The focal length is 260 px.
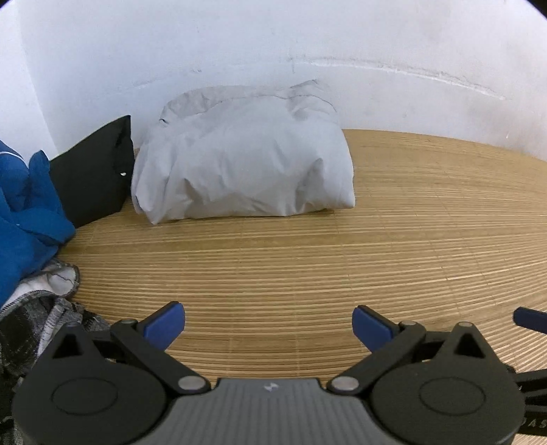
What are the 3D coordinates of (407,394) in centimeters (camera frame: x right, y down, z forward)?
(3.3, 4.1, 4.7)

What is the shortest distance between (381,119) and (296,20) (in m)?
0.272

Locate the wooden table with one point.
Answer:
[308, 260]

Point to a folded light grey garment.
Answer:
(243,162)

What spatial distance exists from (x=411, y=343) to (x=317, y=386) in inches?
1.56

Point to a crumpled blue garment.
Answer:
(20, 218)

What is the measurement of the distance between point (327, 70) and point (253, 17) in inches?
6.98

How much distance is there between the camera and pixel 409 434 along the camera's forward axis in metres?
0.034

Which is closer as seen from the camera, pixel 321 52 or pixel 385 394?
pixel 385 394

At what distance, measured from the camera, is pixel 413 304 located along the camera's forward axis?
23.3cm

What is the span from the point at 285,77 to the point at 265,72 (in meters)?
0.040

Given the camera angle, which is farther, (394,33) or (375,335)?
(394,33)

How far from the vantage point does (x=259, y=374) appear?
200 millimetres

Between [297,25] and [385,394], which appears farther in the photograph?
[297,25]

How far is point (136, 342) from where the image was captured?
7.2cm

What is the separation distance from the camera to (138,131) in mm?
513

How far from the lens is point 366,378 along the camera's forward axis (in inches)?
2.27

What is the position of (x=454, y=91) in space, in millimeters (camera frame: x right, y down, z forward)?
(403, -303, 427)

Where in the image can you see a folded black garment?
(94,173)

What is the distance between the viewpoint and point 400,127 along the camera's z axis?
50.7 centimetres

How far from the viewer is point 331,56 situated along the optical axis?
1.376 feet
